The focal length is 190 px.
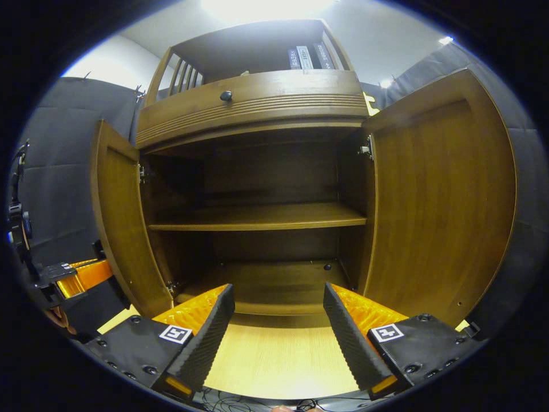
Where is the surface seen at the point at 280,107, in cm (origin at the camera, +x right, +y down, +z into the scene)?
(1.0, -21.0, 29.9)

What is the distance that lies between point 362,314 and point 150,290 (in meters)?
0.51

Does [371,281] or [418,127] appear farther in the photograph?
[371,281]

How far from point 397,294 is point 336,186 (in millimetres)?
504

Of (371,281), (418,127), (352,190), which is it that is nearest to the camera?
(418,127)

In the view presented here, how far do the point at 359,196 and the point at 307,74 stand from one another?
12.98 inches

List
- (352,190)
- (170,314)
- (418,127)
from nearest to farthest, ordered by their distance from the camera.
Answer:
(170,314) < (418,127) < (352,190)

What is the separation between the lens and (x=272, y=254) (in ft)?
2.44

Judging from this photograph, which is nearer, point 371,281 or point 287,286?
point 371,281

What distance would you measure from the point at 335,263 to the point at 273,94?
67.6cm

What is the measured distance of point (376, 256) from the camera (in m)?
0.30

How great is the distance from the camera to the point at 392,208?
0.811 ft

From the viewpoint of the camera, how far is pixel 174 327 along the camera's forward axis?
6.4 centimetres

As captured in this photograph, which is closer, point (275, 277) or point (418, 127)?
point (418, 127)

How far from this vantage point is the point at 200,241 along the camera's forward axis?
682 millimetres

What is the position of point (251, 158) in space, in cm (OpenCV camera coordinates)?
(-8.9, -20.7, 67.6)

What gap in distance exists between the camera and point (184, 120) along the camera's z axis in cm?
32.1

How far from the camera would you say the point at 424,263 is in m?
0.16

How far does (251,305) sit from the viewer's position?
1.488 ft

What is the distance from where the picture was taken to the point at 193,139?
0.34 meters

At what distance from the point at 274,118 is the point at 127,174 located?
1.198 feet

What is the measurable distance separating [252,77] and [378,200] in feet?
1.23

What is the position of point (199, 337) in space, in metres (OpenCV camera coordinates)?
(-0.039, 0.075, 0.063)
